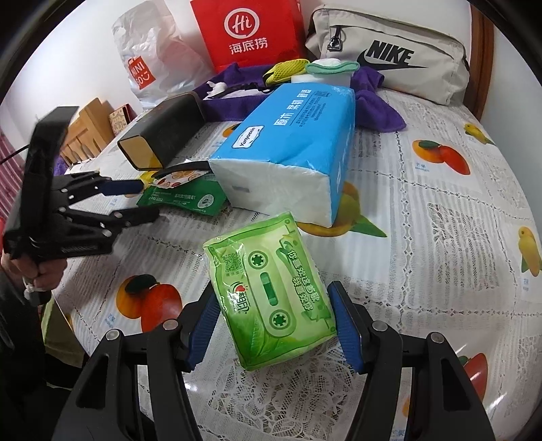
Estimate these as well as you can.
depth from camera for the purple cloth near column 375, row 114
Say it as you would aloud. twenty centimetres
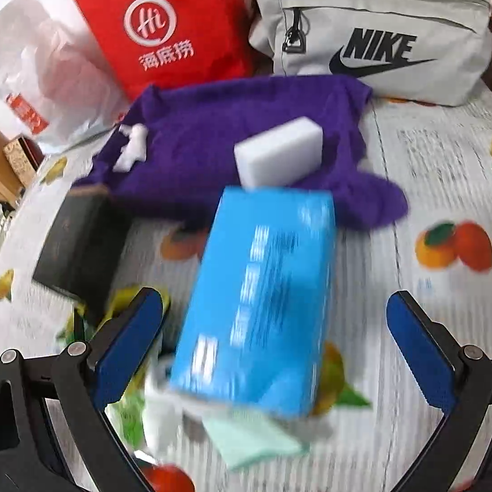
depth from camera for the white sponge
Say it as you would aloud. twenty-three centimetres
